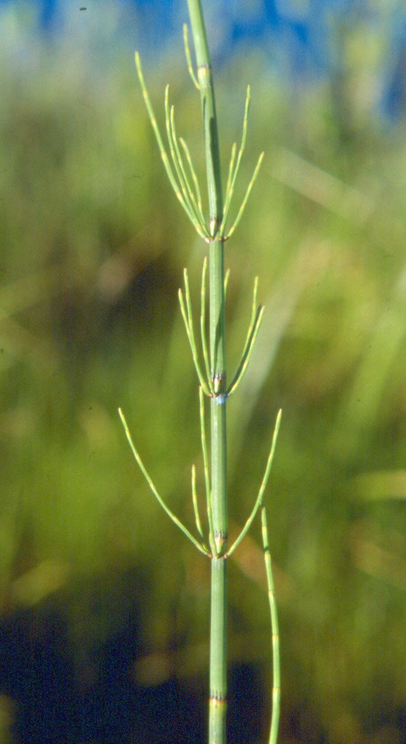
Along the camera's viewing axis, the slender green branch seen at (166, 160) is 0.27 m out.
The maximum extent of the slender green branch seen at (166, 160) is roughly 0.05 m.
